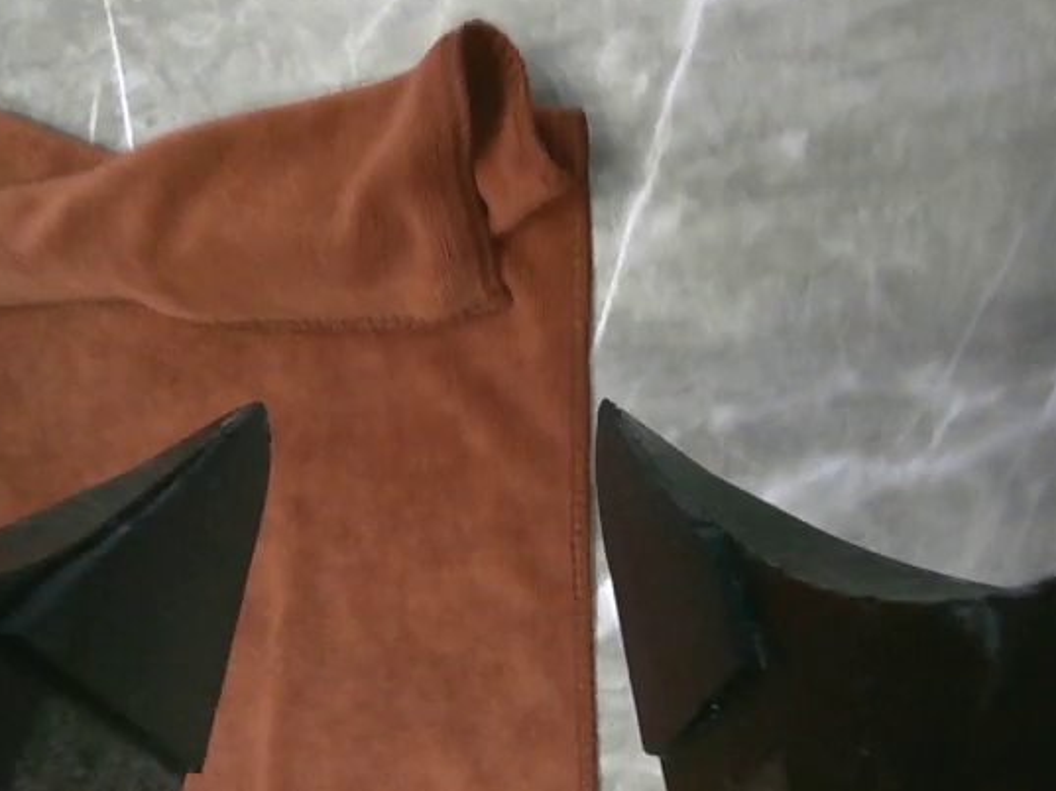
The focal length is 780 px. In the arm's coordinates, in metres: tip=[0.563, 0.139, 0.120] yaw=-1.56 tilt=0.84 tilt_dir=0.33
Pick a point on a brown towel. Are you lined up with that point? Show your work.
Brown towel: at (358, 262)
Going straight down, the gripper lands at: (545, 362)
Error right in the image: about -0.051 m
Error up in the image: about 0.031 m
Image right, in the arm's axes = (cos(yaw), sin(yaw)) = (cos(-1.56), sin(-1.56)) = (0.011, -1.000)
Image up, in the arm's axes = (-sin(yaw), cos(yaw)) = (1.000, 0.011)
Move = error right * image right + error up * image up = -0.051 * (0.011, -1.000) + 0.031 * (1.000, 0.011) = (0.030, 0.051) m
New position = tip + move = (0.563, 0.139) + (0.030, 0.051) = (0.593, 0.190) m
Length of the move = sqrt(0.030^2 + 0.051^2) = 0.059 m
Lined up (within 0.02 m)? 0.059 >= 0.02, so no
